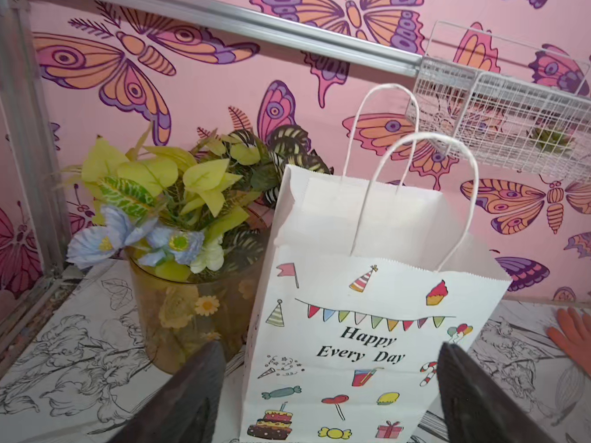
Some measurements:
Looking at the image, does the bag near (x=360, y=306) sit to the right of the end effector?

yep

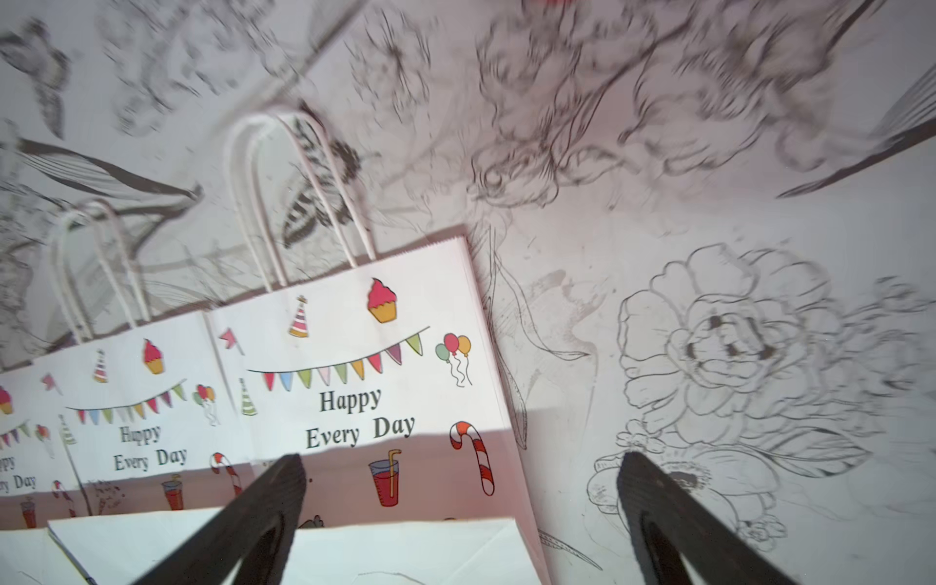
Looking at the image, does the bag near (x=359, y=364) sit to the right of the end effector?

nope

